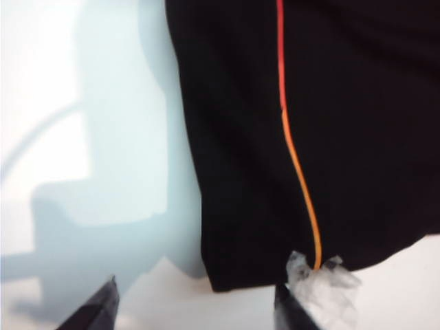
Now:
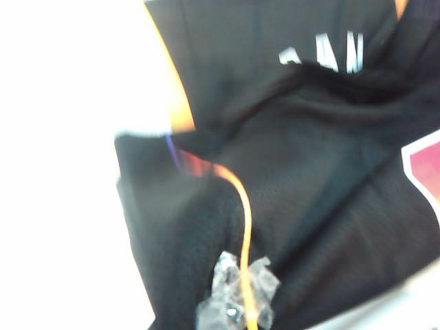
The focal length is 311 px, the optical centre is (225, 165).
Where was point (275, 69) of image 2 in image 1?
out of view
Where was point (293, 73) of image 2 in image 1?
out of view
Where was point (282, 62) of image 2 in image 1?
out of view
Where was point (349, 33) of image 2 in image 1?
out of view
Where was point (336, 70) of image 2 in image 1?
out of view
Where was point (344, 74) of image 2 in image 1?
out of view
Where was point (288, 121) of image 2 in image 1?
out of view
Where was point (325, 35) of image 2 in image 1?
out of view
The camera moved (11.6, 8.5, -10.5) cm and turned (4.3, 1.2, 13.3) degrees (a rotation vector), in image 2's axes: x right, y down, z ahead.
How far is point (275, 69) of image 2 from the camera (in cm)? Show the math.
Same point in image 1: out of view, so can't triangulate
Depth: about 29.4 cm
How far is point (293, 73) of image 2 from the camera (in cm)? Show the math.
Same point in image 1: out of view, so can't triangulate
Depth: about 29.5 cm
